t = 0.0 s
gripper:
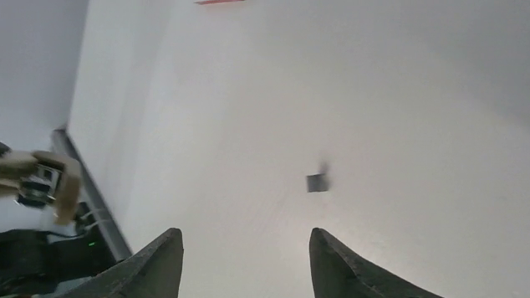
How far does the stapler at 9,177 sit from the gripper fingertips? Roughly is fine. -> 5 inches
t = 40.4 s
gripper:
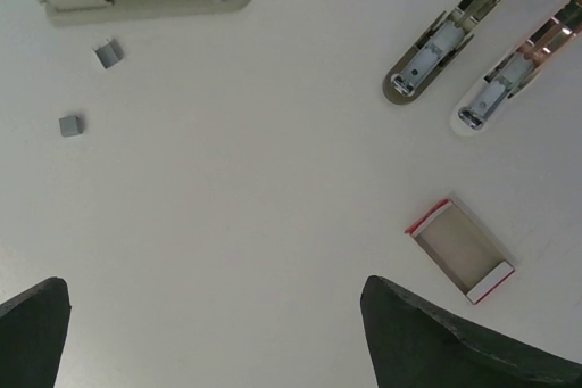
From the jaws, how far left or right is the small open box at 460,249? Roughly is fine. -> right by 7 inches
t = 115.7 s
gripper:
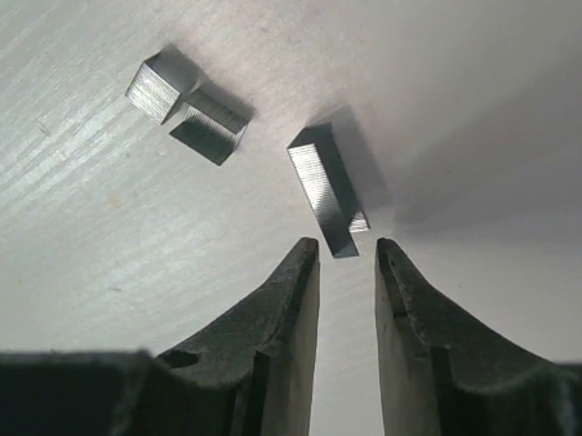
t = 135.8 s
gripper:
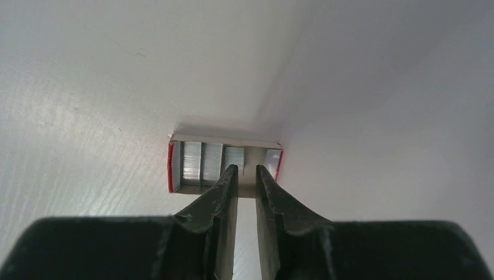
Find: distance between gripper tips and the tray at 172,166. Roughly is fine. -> 2 inches
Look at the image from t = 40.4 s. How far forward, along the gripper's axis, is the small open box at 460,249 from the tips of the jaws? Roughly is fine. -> 5 inches
